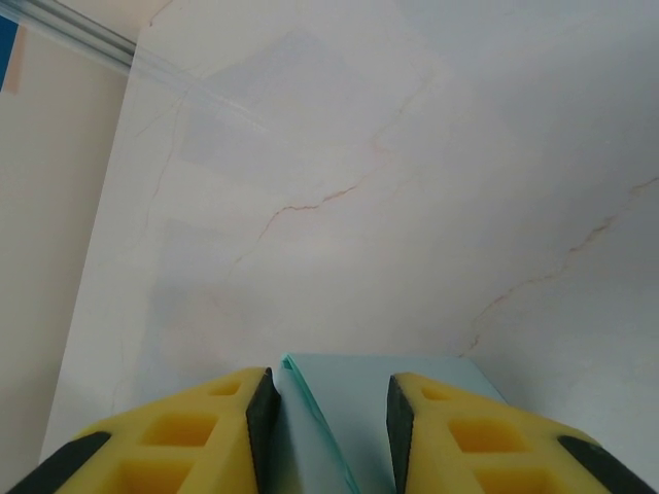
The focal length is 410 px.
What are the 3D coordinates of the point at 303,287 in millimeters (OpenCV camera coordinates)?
(-15, 25, 246)

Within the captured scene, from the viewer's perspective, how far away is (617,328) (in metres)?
0.14

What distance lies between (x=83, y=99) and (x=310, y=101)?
48.9 cm

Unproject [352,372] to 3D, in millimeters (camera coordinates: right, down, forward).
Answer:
(7, 36, 115)

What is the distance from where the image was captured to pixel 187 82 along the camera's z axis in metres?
0.43

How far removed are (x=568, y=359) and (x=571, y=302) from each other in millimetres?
21

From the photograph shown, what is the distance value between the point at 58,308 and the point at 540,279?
0.63m

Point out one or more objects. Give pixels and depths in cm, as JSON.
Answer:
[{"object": "box", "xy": [360, 412], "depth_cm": 10.1}]

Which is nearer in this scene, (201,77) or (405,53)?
(405,53)

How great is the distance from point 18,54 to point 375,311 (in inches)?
24.70

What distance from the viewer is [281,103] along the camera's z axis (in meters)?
0.30

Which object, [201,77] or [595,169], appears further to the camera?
[201,77]

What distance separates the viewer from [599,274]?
14.3cm

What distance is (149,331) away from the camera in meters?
0.38

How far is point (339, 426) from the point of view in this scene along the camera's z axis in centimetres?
9.4

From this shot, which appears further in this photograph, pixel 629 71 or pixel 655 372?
pixel 629 71

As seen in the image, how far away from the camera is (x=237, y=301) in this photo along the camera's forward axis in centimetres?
29.0

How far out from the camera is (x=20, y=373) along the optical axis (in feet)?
1.77
